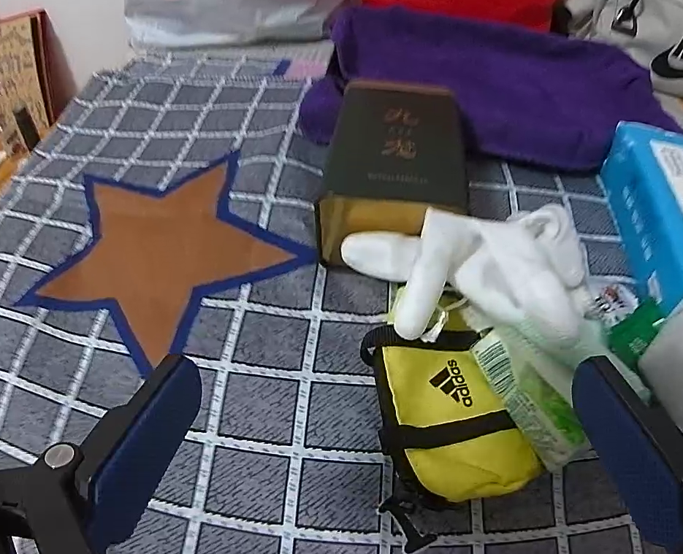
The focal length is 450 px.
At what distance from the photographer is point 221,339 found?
0.236m

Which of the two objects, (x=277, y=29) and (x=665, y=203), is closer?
(x=665, y=203)

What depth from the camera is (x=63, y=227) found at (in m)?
0.278

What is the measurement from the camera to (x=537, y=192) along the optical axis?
1.012 ft

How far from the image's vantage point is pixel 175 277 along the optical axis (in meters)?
0.260

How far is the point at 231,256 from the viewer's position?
0.270 m

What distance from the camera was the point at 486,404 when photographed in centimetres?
19.5

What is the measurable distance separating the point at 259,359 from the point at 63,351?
0.121 metres

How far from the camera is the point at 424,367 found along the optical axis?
0.203 m

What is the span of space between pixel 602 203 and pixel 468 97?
157 mm

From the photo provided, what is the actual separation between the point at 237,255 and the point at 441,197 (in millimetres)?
128

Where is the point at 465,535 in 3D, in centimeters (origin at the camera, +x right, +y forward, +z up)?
(5.3, 17.7, -12.1)

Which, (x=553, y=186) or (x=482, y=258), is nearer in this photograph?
(x=482, y=258)

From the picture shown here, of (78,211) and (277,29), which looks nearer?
(78,211)

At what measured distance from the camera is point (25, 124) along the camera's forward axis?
1.751ft

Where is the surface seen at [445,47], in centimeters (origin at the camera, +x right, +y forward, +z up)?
(11.0, 43.1, 24.8)

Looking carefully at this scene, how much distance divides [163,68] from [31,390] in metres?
0.344
